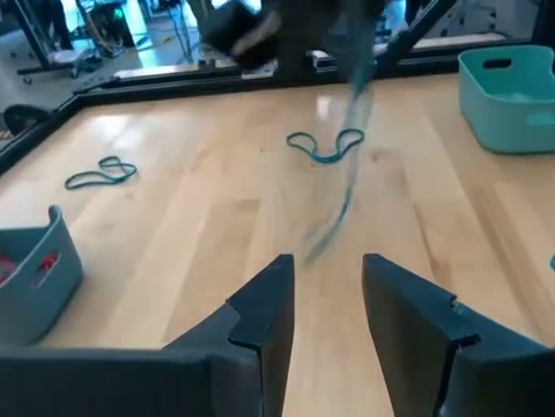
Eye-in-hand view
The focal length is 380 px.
In this image, the depth of pixel <32, 328> is roughly 0.26 m.
A string stretched from pixel <290, 168> to pixel <4, 265> would measure 0.27 m.
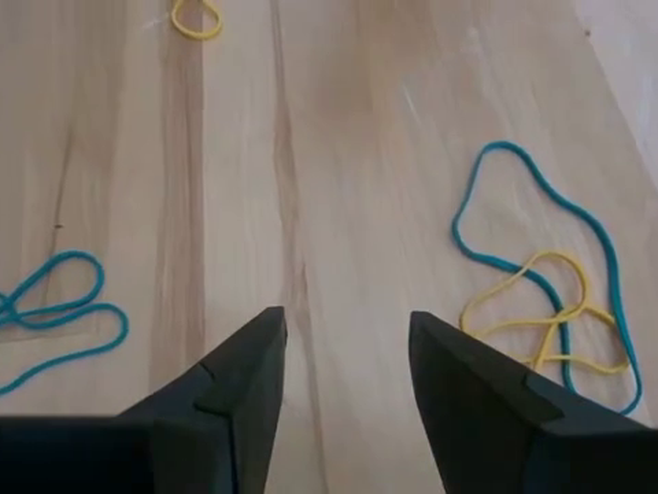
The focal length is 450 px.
In this image, the depth of pixel <284, 34> is roughly 0.27 m.
A string stretched from pixel <298, 410> to pixel <284, 34> would measure 0.21 m.
